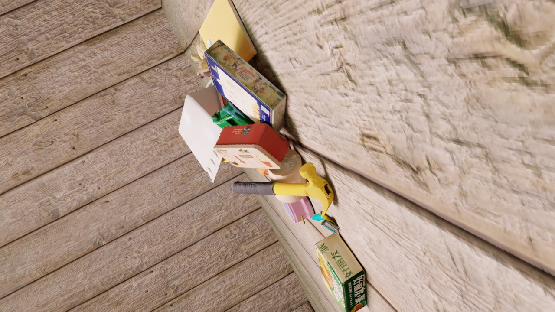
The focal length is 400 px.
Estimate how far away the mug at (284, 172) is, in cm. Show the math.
Edges: (289, 148), (289, 203)
Physical size ≈ 12.8 cm
Apparent size = 203 − 148 = 55 px
Distance from the camera = focal length × physical size / apparent size = 400 × 12.8 / 55 = 93.1 cm
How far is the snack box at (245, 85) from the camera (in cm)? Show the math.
Edges: (205, 53), (283, 120)
Physical size ≈ 21.7 cm
Apparent size = √((283 − 205)² + (120 − 53)²) = 103 px
Distance from the camera = focal length × physical size / apparent size = 400 × 21.7 / 103 = 84.3 cm
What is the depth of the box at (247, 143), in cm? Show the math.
Edges: (214, 145), (289, 148)
Physical size ≈ 16.5 cm
Apparent size = √((289 − 214)² + (148 − 145)²) = 75 px
Distance from the camera = focal length × physical size / apparent size = 400 × 16.5 / 75 = 88.0 cm
